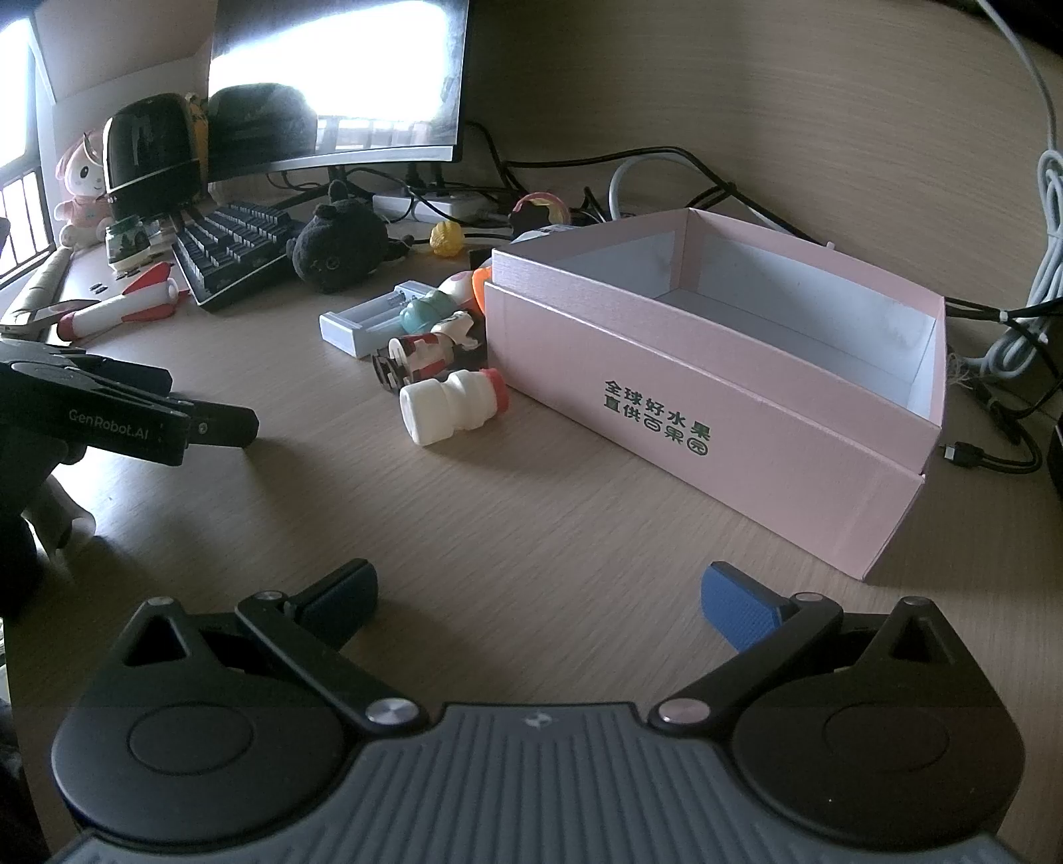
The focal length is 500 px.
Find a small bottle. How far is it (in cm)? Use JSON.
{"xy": [433, 406], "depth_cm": 20.2}
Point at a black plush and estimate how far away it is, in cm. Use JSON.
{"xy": [341, 244], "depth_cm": 33.3}
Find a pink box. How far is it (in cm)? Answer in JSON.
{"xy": [769, 367], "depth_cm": 14.6}
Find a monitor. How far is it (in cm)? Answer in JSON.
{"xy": [311, 82], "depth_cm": 44.1}
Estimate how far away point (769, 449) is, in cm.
15.9
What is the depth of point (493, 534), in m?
0.174
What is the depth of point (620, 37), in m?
0.340
